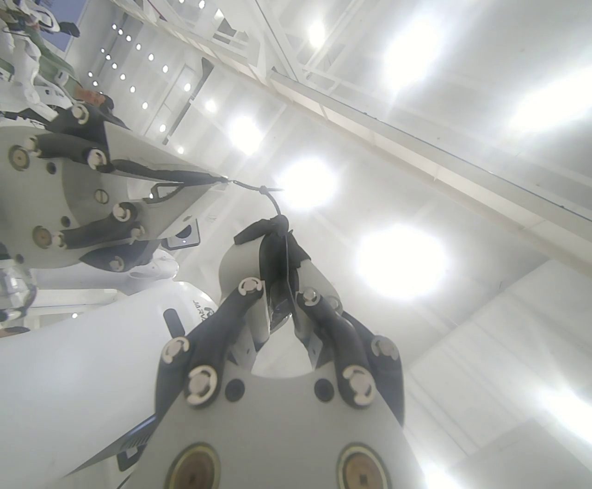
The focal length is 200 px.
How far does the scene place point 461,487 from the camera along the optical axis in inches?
65.15

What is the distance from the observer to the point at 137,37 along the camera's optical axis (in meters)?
5.405

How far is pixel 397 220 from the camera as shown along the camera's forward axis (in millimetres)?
2703

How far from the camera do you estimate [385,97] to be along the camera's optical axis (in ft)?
8.959

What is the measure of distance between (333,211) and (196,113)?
4.431m

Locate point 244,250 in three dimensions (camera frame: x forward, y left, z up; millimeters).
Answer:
(123, 24, -5)

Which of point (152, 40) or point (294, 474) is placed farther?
point (152, 40)

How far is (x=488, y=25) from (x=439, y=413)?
428.2cm

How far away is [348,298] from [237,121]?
169.41 inches

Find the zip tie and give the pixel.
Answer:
[264, 190]

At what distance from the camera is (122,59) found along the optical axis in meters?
5.521

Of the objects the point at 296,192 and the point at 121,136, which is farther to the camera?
the point at 296,192

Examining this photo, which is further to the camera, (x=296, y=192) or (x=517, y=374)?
(x=296, y=192)

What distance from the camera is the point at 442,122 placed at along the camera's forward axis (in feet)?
8.141

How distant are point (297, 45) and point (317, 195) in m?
2.453

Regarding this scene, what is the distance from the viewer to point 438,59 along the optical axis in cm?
261.4

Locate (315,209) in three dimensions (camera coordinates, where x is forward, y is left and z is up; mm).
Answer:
(3369, -507, 544)

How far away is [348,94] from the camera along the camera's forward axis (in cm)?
297.5
